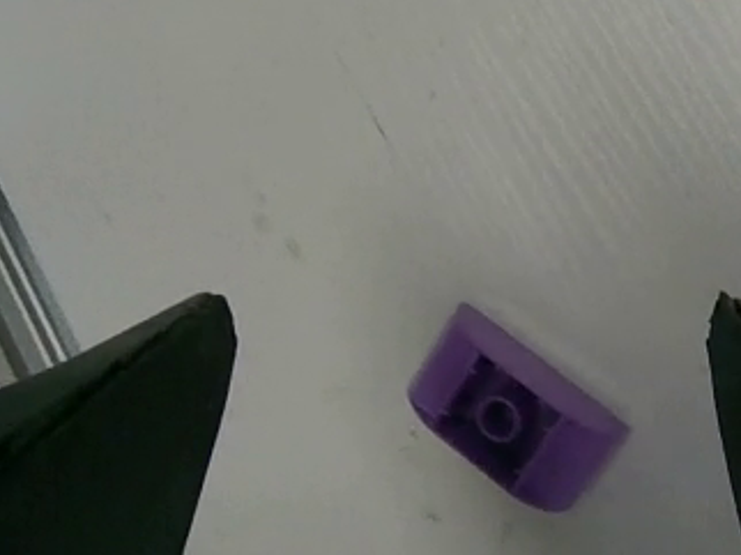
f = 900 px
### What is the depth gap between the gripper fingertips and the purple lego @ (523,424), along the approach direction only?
approx. 3.5 centimeters

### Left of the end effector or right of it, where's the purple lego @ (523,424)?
right

